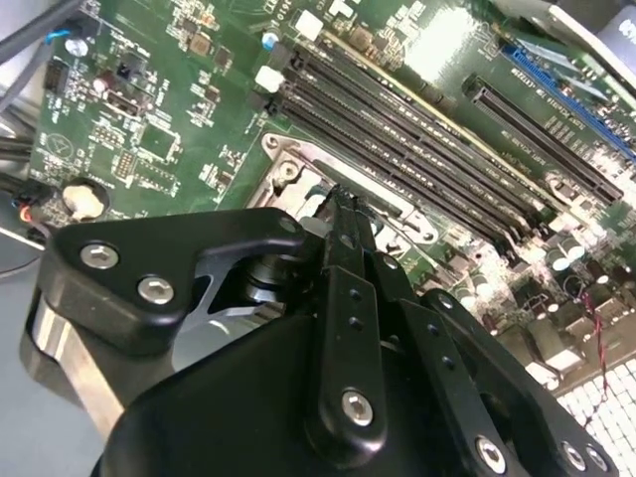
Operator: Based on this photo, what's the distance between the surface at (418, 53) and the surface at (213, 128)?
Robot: About 3.7 in.
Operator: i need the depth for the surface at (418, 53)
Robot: About 6.1 in.
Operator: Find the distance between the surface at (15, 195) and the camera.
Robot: Depth: 7.4 in.
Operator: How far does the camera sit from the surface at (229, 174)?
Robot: It's roughly 7.5 in from the lens.
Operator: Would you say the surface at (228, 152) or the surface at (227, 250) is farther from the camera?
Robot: That's the surface at (228, 152).
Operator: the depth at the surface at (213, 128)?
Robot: Approximately 7.0 in.
